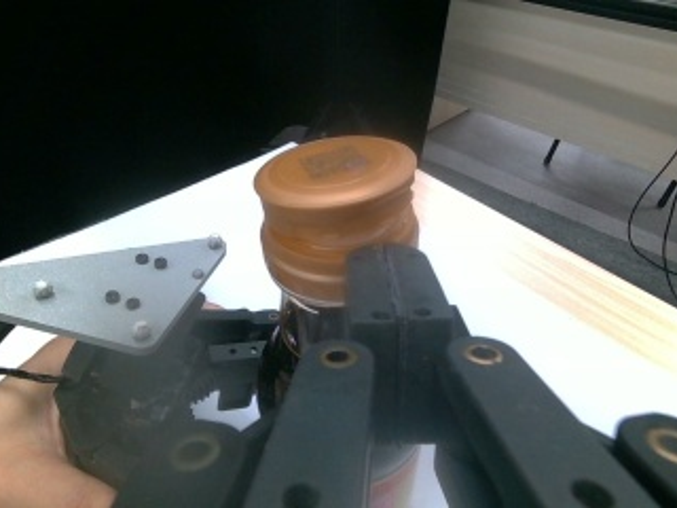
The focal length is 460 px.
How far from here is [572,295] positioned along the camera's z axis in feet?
1.387

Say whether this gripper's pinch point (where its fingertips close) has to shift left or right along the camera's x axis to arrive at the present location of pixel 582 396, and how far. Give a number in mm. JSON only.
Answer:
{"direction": "right", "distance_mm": 165}

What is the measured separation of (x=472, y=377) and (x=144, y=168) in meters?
1.146

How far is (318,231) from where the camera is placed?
0.345 ft

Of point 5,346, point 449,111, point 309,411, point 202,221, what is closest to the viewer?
point 309,411

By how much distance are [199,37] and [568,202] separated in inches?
50.28

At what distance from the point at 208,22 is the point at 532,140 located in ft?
4.653

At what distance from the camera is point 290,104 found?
3.990ft

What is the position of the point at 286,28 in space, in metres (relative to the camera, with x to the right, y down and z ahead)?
(-0.123, -0.536, 1.091)

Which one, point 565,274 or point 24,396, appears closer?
point 24,396

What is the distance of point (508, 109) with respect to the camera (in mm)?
1490

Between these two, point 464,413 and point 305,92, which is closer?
point 464,413

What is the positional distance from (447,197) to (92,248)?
0.390 meters

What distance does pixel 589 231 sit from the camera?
1517 mm

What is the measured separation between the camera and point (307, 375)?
6.5 centimetres

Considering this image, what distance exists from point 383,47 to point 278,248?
1.222 m

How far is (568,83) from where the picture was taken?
1.315m

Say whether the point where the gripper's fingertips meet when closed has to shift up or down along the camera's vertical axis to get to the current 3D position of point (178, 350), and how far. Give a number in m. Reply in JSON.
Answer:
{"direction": "down", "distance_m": 0.033}

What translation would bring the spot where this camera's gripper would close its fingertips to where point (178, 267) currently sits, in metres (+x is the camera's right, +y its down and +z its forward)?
(-0.065, -0.002, 0.049)

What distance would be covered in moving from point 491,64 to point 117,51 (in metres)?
1.094

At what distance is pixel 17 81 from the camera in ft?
2.764

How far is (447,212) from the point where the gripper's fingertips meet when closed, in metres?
0.426

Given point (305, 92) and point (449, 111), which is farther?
point (449, 111)

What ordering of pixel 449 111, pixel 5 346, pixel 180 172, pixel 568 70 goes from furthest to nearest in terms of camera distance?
1. pixel 449 111
2. pixel 568 70
3. pixel 180 172
4. pixel 5 346

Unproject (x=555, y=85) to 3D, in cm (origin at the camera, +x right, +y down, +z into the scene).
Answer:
(63.8, -49.5, 134.5)

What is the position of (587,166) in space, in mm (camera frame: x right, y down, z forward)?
(944, -333, 1735)

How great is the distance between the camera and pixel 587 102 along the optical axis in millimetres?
1304
